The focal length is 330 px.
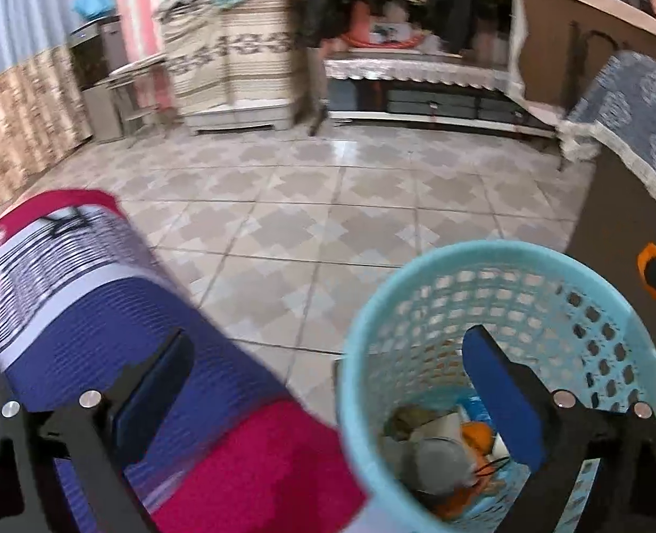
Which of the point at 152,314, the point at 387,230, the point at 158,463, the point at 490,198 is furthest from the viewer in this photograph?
the point at 490,198

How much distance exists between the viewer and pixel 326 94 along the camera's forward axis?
1797 millimetres

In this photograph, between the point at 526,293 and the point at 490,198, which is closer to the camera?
the point at 526,293

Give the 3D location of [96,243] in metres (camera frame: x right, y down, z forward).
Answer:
(-0.237, -0.019, 0.276)

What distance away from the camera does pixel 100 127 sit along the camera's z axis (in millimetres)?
2017

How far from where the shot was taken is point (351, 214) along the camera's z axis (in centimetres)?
114.0

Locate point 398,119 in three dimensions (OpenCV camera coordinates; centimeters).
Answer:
(39.3, -80.8, 166.3)

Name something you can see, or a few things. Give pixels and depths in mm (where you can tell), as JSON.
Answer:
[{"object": "blurred grey-black cup", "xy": [433, 465], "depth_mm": 281}, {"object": "light-blue mesh basket", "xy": [438, 267]}]

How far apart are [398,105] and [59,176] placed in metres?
2.353

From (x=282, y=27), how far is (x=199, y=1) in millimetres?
499

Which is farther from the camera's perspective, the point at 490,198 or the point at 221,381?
the point at 490,198

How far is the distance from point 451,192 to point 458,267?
1065mm

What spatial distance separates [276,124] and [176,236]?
983 millimetres

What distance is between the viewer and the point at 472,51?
1.548m

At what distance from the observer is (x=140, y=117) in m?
2.065

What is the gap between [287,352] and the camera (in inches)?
29.80

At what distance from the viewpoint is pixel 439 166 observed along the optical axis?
4.468ft

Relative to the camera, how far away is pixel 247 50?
143.0cm
